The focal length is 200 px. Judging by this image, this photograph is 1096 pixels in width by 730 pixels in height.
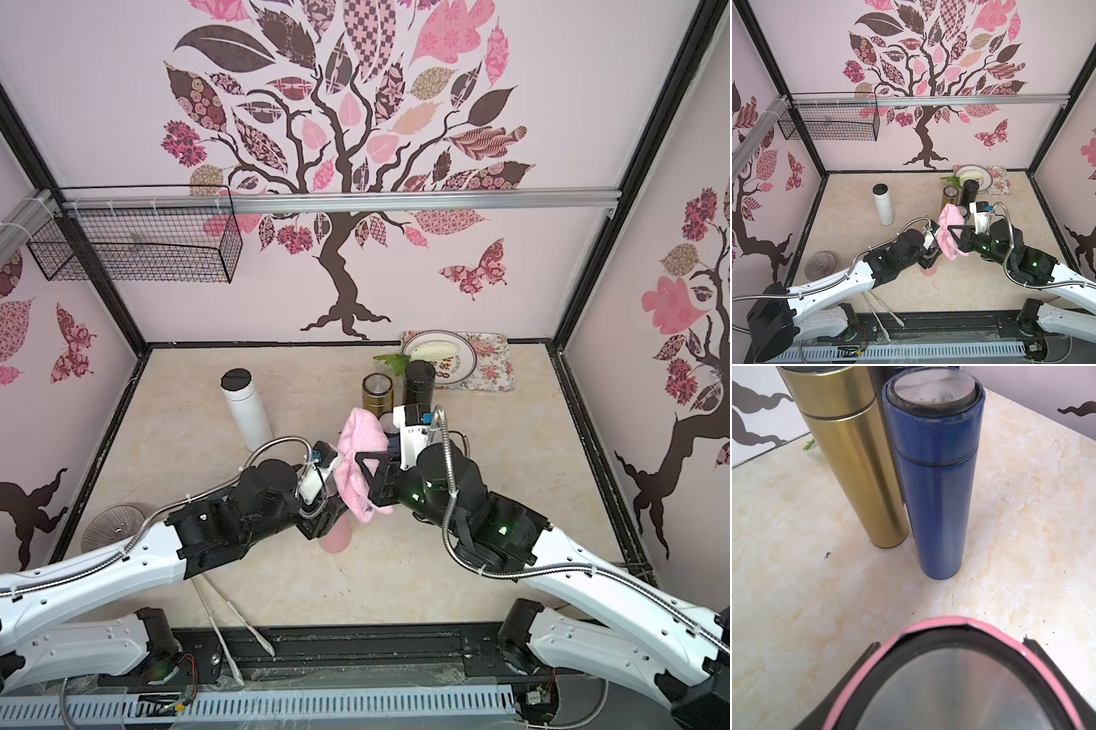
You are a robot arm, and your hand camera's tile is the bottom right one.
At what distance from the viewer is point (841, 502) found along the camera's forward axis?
38.5 cm

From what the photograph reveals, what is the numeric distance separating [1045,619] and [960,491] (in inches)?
8.52

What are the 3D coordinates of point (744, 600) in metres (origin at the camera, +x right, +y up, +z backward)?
(-0.219, -0.064, -0.316)

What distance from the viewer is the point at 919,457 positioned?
0.13 meters

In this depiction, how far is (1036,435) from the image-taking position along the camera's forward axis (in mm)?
428

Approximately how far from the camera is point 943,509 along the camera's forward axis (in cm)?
16.5

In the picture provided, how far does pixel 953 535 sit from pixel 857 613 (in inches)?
6.66

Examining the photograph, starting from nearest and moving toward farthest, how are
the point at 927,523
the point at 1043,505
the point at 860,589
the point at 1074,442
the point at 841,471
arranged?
1. the point at 927,523
2. the point at 841,471
3. the point at 860,589
4. the point at 1043,505
5. the point at 1074,442

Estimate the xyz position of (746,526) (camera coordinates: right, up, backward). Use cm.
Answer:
(-26.2, 3.3, -37.8)

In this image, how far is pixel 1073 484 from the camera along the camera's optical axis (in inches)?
13.76

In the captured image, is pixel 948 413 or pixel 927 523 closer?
pixel 948 413

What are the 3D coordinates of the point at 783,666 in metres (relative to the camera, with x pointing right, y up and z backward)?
(-0.146, -0.128, -0.270)

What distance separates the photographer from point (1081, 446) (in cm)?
39.5

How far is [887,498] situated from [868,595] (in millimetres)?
129

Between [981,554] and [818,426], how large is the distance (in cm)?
24.5

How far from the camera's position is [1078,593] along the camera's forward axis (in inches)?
10.18

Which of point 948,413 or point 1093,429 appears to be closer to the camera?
point 948,413

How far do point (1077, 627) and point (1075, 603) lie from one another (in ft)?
0.10

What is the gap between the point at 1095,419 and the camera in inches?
17.05

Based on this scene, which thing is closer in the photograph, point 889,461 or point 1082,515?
point 889,461

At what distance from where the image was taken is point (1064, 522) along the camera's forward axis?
1.026 ft

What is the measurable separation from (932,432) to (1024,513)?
288 millimetres

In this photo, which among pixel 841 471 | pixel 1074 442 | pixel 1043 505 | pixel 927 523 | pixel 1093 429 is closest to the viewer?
pixel 927 523
